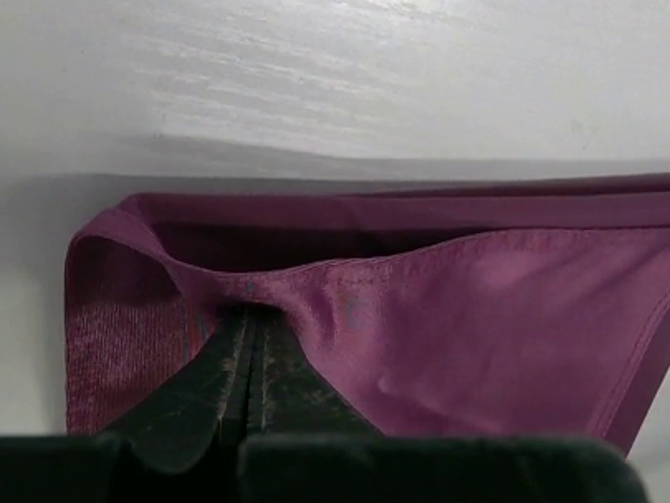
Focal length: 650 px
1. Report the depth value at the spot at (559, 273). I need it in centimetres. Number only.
23.2
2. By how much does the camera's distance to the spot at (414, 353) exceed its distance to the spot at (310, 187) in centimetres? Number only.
4.7
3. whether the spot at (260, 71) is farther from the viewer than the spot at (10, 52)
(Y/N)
Y
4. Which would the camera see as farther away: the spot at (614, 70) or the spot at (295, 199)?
spot at (614, 70)
